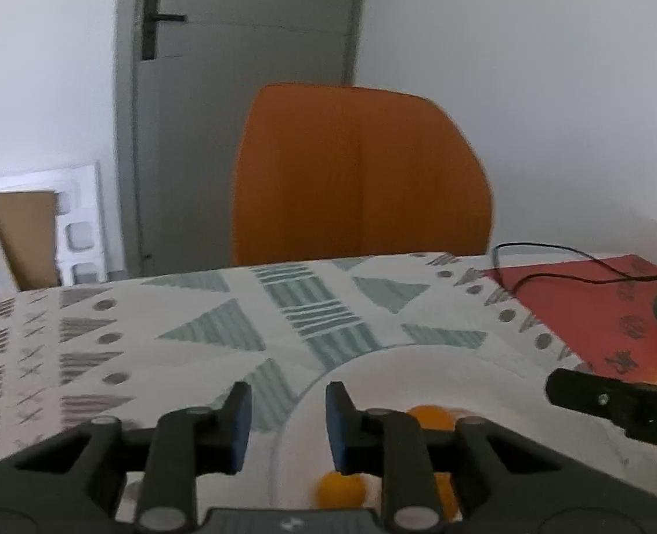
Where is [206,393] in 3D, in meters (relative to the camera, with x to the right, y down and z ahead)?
(-0.077, 0.081, 0.261)

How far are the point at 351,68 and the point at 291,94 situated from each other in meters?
1.10

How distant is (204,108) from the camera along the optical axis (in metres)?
1.43

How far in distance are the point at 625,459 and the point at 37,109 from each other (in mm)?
1665

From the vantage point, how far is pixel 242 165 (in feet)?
1.86

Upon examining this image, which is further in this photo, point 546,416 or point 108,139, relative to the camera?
point 108,139

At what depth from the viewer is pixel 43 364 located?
0.26 meters

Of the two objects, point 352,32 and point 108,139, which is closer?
point 108,139

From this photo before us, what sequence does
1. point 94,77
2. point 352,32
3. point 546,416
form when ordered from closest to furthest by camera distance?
point 546,416
point 94,77
point 352,32

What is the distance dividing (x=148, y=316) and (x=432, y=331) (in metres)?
0.23

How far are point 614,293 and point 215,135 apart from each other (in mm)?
1371

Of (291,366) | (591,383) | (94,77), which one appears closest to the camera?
(591,383)

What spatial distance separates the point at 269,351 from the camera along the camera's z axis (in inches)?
12.04

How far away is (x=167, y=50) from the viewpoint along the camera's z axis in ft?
4.17

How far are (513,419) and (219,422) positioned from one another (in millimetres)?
220

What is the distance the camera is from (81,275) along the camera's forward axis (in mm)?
1450

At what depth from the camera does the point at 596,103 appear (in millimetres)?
736

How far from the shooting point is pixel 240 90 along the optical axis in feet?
4.77

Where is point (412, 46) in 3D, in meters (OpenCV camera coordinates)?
(0.285, -0.716, 1.261)

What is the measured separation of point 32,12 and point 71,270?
38.34 inches

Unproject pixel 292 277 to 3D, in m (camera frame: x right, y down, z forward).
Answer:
(-0.034, 0.010, 0.409)

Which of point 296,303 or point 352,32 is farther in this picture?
point 352,32

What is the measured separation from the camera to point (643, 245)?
0.69 metres
